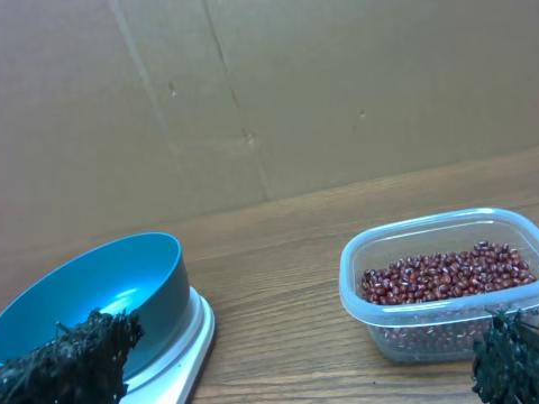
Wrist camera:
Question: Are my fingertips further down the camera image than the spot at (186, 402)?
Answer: no

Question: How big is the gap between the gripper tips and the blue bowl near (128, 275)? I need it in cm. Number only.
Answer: 37.1

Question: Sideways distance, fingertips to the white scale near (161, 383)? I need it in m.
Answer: left: 0.127

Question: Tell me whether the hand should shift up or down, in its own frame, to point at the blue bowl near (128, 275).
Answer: down

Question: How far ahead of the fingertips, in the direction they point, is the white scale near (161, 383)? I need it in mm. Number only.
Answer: 143

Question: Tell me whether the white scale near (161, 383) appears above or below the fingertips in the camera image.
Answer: below

